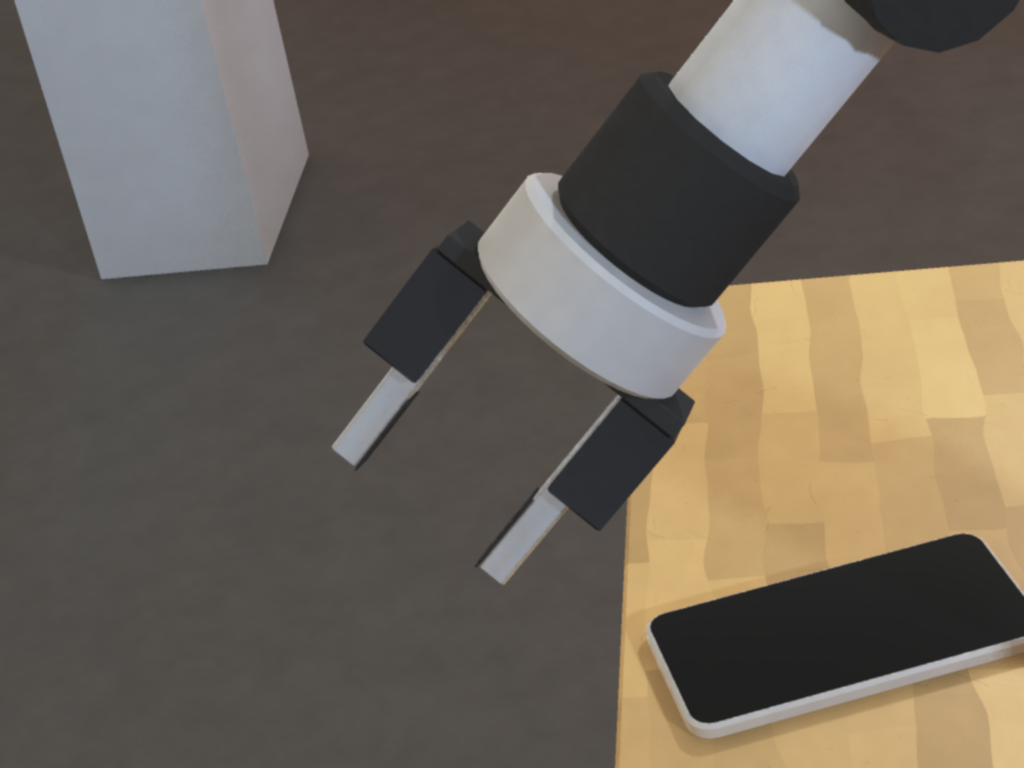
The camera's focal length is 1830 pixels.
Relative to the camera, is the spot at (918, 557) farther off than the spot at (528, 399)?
no
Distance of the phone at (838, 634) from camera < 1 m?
yes
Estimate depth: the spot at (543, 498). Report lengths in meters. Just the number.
0.540
